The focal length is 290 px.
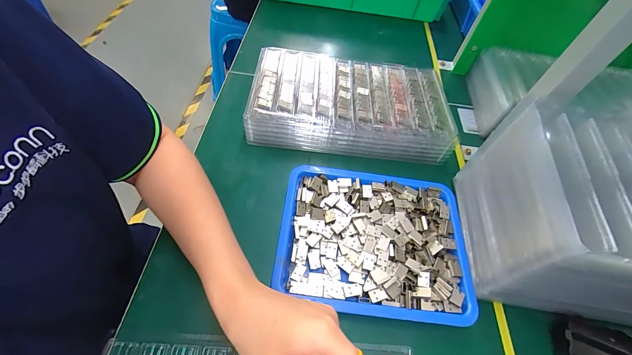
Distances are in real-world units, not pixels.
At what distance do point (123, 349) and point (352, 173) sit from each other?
0.30 meters

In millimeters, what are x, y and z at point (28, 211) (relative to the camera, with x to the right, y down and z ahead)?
(-189, 23, 190)

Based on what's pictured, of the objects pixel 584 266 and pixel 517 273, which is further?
pixel 517 273

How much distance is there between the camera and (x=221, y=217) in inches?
11.37

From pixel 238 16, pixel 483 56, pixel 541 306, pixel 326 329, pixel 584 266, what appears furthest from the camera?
pixel 238 16

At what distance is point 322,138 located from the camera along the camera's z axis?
40.3 centimetres

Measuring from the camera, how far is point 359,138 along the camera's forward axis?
1.301 ft

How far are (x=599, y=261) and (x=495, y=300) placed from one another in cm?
12.4

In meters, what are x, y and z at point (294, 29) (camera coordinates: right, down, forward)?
(-0.047, -0.323, 0.629)

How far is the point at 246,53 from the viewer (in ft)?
1.93

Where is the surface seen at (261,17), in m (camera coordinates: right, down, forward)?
(-0.115, -0.340, 0.612)

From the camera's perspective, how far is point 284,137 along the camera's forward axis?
412mm

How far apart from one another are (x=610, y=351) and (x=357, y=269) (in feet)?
0.90

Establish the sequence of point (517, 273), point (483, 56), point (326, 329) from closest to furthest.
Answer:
point (326, 329), point (517, 273), point (483, 56)

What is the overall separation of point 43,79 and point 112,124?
6.4 cm

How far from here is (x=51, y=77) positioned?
0.653 ft

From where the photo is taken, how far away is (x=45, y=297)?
204 millimetres

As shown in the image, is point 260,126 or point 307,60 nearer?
point 260,126

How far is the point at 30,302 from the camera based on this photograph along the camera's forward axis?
19.3 cm

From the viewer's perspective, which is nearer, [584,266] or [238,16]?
[584,266]

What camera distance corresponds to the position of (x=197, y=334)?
28.4 centimetres

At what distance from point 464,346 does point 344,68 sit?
41.1 centimetres

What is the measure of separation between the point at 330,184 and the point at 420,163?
15.2 centimetres
